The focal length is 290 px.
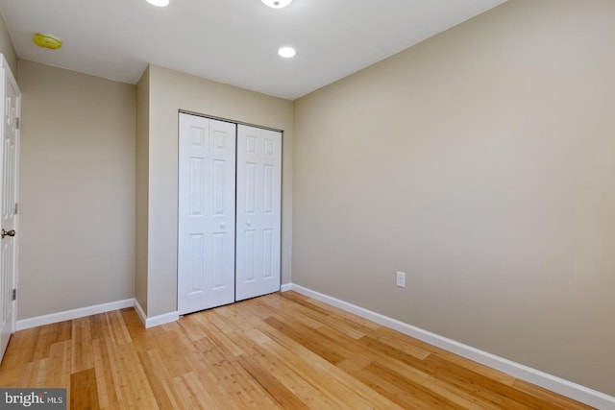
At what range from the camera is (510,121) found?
1946mm

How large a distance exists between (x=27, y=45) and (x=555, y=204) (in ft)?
13.4

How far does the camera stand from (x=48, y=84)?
2.75m

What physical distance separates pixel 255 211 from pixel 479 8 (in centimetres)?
275

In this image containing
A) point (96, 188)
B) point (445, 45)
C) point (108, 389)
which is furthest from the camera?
point (96, 188)

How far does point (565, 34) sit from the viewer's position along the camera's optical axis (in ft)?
5.70

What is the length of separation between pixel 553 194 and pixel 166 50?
10.0 feet

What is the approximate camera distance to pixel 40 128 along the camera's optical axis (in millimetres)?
2713

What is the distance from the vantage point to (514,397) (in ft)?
5.74

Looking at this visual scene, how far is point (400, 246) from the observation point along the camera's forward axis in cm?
261

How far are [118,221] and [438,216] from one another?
3.16 metres

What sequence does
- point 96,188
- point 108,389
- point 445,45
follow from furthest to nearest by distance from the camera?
1. point 96,188
2. point 445,45
3. point 108,389

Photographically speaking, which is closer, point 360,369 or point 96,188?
point 360,369

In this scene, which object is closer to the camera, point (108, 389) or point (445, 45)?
point (108, 389)

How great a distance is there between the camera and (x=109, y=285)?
310cm

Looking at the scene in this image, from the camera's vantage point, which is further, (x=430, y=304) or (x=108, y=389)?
(x=430, y=304)

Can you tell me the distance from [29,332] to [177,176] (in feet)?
6.04

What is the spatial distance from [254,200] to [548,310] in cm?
281

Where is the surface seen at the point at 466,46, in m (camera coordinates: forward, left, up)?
(2.16, -1.17, 1.16)

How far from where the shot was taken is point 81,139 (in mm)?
2918

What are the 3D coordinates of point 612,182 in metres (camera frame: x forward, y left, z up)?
(1.59, -1.65, 0.12)

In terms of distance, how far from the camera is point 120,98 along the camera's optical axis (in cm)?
312

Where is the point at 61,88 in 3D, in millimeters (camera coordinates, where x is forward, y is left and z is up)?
(2807, 2352, 1110)
